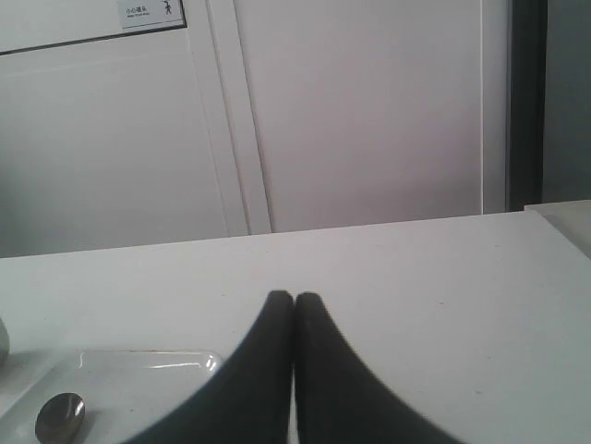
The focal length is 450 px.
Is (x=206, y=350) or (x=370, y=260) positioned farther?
(x=370, y=260)

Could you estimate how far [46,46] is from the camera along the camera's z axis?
1069 millimetres

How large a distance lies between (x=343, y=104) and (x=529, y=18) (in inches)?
15.76

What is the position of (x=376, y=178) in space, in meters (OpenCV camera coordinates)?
(0.195, -0.053, 1.082)

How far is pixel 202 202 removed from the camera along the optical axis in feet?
3.772

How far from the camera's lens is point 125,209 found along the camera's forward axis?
1182 millimetres

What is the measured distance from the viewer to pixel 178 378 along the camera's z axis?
18.25 inches

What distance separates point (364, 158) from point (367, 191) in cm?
8.2

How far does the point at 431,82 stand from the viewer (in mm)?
1001

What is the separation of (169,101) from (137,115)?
0.090 m

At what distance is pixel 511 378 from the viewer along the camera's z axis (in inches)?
15.49

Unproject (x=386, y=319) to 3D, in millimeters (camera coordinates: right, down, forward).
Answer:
(102, 131, 504)

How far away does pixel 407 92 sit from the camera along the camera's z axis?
1.012 m

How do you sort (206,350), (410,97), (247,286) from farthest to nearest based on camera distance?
1. (410,97)
2. (247,286)
3. (206,350)

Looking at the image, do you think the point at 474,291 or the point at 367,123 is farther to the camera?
the point at 367,123

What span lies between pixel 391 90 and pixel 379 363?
2.348 feet

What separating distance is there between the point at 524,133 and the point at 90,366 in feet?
3.047

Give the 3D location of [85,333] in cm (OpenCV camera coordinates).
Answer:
(-26.4, 16.7, 58.0)

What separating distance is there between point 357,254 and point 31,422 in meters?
0.437

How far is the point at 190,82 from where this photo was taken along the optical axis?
3.465ft

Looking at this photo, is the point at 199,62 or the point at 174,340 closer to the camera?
the point at 174,340

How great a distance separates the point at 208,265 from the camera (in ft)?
2.384

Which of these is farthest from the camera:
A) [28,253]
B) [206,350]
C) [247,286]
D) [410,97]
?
[28,253]
